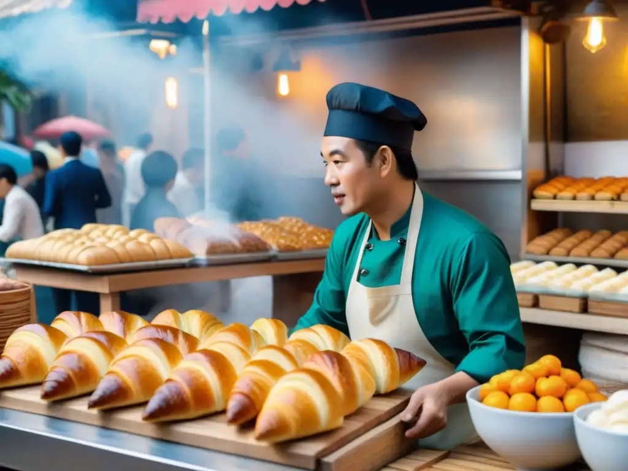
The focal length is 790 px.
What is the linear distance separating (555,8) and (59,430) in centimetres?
361

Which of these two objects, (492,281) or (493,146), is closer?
(492,281)

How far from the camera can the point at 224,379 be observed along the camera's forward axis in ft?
4.92

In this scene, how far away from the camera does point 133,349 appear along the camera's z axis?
5.24 ft

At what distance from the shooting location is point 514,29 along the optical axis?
484 cm

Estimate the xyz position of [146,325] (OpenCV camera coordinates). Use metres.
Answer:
(-0.40, 0.22, 1.89)

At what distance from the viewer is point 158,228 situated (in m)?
4.97

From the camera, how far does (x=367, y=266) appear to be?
6.66 feet

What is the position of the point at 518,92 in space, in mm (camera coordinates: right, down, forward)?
(1258, -881, 4855)

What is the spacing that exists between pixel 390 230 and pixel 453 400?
55 cm

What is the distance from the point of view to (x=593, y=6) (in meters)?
3.83

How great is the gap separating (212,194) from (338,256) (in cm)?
398

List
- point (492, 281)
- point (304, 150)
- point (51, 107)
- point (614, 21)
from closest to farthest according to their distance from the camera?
1. point (492, 281)
2. point (614, 21)
3. point (304, 150)
4. point (51, 107)

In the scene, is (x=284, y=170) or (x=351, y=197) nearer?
(x=351, y=197)

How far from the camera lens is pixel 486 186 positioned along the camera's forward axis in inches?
197

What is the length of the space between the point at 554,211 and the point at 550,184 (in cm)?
32

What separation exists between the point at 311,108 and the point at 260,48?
63 centimetres

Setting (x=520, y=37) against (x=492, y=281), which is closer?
(x=492, y=281)

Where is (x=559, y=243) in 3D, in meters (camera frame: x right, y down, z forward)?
(1.34, 0.04, 4.32)

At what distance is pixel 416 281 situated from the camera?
1939 mm

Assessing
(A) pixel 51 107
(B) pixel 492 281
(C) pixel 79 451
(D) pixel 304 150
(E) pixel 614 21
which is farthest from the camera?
(A) pixel 51 107

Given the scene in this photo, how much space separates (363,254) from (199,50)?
175 inches

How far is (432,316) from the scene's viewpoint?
1929 millimetres
